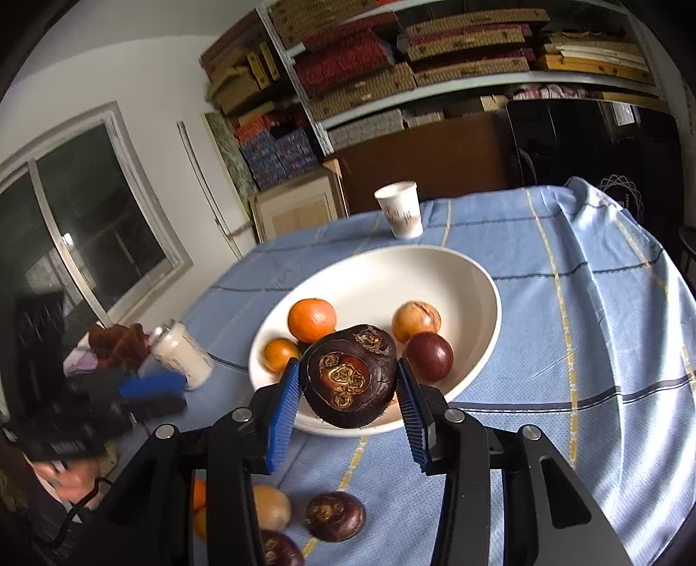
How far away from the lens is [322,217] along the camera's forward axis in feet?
4.52

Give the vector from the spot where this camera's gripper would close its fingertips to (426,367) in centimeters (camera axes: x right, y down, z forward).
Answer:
(5.4, 1.4, 5.4)

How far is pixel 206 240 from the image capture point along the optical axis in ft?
4.53

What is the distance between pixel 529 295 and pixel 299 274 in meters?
0.38

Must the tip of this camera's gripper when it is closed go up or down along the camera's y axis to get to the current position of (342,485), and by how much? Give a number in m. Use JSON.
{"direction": "down", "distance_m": 0.102}

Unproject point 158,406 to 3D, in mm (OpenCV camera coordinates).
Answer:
(-122, 70, 128)

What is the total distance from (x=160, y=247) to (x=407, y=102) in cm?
150.6

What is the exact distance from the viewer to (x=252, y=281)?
54.4 centimetres

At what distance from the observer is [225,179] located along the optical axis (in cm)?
143.7

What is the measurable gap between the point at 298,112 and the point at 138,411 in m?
1.76

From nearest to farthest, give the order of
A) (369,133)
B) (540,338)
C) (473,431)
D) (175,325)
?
(473,431) < (540,338) < (175,325) < (369,133)

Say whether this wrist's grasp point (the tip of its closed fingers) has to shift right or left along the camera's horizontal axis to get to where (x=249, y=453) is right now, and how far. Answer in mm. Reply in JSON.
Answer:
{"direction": "left", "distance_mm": 30}

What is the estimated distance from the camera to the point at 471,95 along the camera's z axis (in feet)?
2.88

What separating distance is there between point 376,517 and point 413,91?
4.353ft

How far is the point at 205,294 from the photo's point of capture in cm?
57.9

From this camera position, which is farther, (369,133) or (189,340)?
(369,133)

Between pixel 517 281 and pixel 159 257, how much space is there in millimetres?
1592

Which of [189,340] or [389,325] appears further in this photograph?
[189,340]

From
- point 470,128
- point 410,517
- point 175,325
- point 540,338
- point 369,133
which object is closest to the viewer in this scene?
point 410,517

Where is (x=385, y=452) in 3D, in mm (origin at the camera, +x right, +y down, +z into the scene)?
(26, 115, 175)

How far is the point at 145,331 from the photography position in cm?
105.9

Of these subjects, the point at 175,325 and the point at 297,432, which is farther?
the point at 175,325

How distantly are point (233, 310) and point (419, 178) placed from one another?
103.1cm

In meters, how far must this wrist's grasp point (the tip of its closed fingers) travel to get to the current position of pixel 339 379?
0.02

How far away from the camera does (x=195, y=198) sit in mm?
1297

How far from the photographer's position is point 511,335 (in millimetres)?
212

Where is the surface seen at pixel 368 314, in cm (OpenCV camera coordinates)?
(2.1, 2.0, 30.9)
